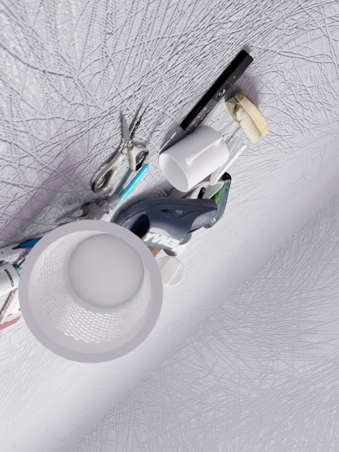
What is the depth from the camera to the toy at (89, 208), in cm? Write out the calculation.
Edge pixels: (57, 221), (119, 203)
Real span parallel to the image plane ~ 9.9 cm
Span in pixels = sqrt((119 - 57)**2 + (221 - 203)**2) = 65 px
Focal length ~ 580 px
Depth = focal length * real span / span in pixels = 580 * 9.9 / 65 = 88.3 cm
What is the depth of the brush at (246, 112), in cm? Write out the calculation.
Edge pixels: (231, 94), (262, 137)
Real span parallel to the image plane ~ 9.3 cm
Span in pixels = sqrt((262 - 231)**2 + (137 - 94)**2) = 53 px
Depth = focal length * real span / span in pixels = 580 * 9.3 / 53 = 101.8 cm
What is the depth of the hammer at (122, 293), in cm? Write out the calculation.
Edge pixels: (114, 235), (114, 351)
Real span parallel to the image plane ~ 25.9 cm
Span in pixels = 351 - 235 = 116 px
Depth = focal length * real span / span in pixels = 580 * 25.9 / 116 = 129.5 cm
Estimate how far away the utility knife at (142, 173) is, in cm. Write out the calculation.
Edge pixels: (170, 138), (114, 210)
Real span parallel to the image plane ~ 14.0 cm
Span in pixels = sqrt((170 - 114)**2 + (210 - 138)**2) = 91 px
Depth = focal length * real span / span in pixels = 580 * 14.0 / 91 = 89.2 cm
